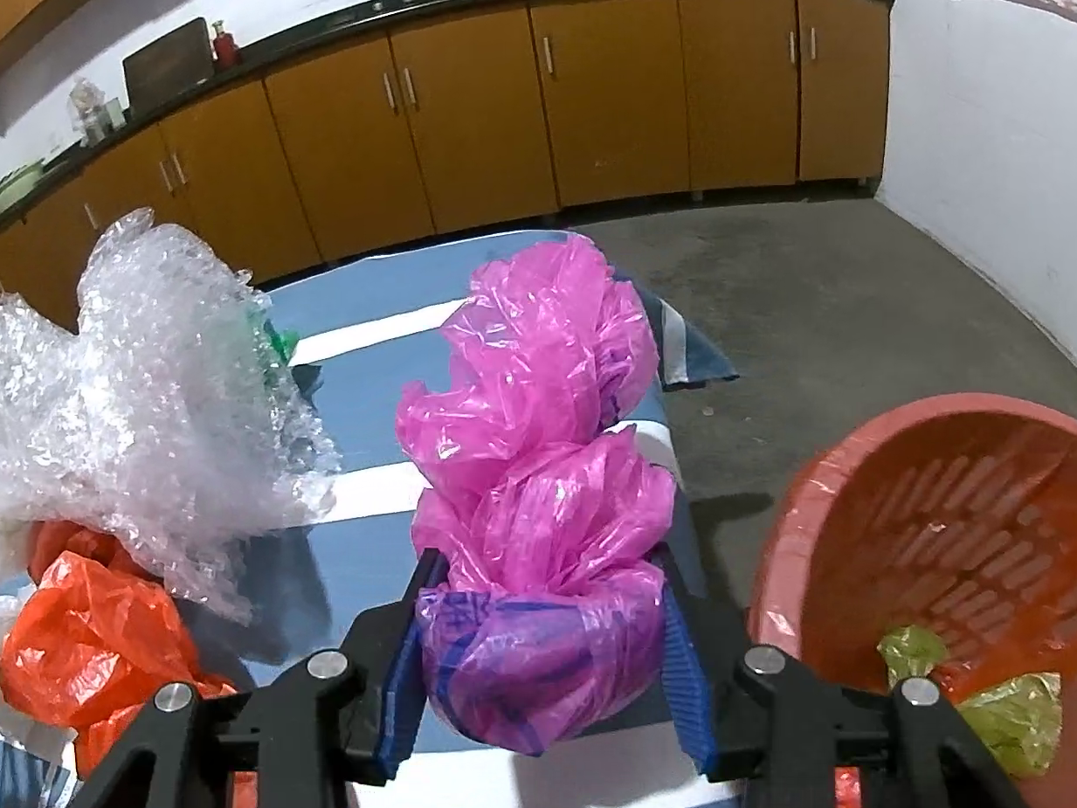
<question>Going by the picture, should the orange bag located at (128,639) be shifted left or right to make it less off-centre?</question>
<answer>right</answer>
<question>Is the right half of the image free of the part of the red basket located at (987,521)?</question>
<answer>no</answer>
